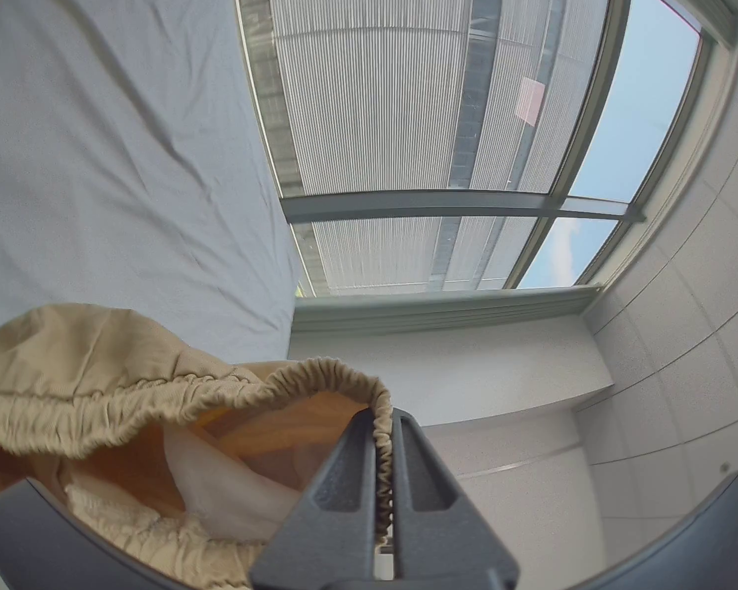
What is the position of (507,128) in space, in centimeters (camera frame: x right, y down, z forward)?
(69.8, -83.8, 103.4)

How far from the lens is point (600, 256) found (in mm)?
1666

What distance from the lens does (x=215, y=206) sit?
64.8cm

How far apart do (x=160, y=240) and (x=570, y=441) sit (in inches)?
139.99

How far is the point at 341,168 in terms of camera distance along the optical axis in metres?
1.229

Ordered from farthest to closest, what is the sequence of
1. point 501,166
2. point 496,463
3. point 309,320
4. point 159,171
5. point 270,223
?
point 496,463
point 309,320
point 501,166
point 270,223
point 159,171

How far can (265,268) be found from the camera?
3.319 feet

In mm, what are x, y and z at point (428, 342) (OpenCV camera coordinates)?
(482, 387, 2037)

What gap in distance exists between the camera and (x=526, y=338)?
2.019 m

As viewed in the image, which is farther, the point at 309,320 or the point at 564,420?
the point at 564,420

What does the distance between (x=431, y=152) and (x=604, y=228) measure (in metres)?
1.542

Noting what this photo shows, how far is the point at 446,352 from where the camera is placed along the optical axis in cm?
198.6

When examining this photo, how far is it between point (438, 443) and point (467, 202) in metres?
2.145

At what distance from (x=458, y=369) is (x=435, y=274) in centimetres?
77.3

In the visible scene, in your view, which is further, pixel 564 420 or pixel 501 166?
pixel 564 420

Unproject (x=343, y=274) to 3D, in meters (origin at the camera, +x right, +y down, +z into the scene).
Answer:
(-0.171, -0.136, 1.730)

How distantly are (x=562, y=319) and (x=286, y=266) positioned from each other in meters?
2.467

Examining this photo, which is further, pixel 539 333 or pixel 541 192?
pixel 539 333

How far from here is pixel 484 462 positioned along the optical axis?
2103mm

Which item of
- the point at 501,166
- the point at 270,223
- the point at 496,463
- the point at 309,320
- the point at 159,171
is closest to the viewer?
the point at 159,171

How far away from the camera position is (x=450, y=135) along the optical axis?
3.568ft

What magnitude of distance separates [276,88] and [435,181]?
0.932 m

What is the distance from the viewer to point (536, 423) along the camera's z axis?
2.263m
